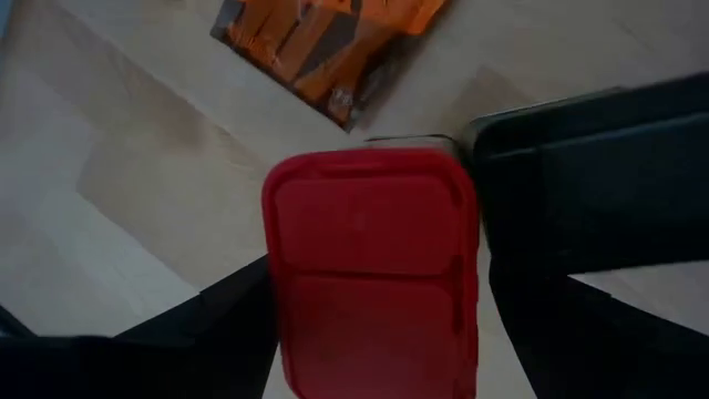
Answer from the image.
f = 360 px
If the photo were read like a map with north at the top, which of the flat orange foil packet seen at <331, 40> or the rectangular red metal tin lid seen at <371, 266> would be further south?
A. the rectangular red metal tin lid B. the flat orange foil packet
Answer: A
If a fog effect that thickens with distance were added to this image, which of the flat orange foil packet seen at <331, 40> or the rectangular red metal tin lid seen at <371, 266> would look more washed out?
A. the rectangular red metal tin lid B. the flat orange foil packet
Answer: B
